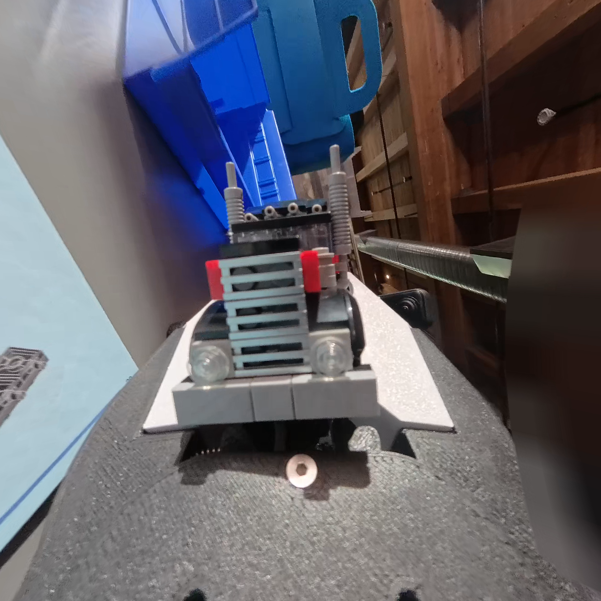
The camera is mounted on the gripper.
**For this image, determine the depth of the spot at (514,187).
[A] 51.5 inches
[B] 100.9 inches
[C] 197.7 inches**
B

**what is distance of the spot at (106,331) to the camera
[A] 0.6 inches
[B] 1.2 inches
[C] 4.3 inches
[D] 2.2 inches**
C

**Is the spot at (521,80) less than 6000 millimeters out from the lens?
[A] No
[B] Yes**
B

